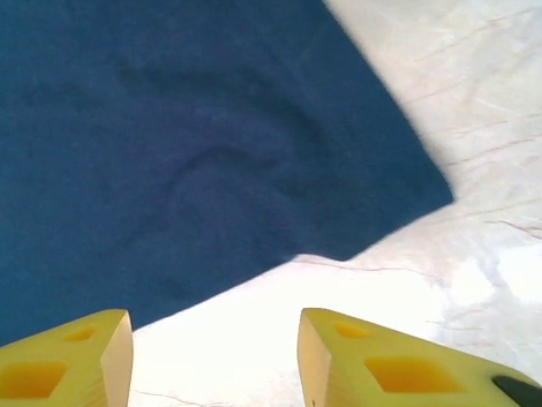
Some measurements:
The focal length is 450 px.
<question>how much do we shift the wrist sideways to center the fingers on the cloth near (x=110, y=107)</question>
<answer>It comes to 45 millimeters to the left.</answer>
<question>Vertically, in the gripper's view, how far is the cloth from the jaws' center line?</question>
<answer>Estimate: 5 millimeters up.</answer>
<question>Distance from the jaw tips to the cloth along the approach axis?</question>
<answer>Close to 124 millimeters.</answer>
